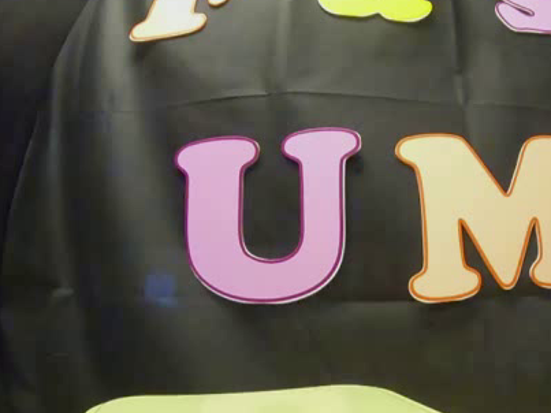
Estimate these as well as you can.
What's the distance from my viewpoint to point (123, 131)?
73.4 cm
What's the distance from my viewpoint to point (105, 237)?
70.1 cm
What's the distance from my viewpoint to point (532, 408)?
52.4 cm
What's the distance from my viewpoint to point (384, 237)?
62.5 cm
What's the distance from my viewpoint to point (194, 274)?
66.2 cm
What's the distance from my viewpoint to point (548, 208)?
59.6 cm
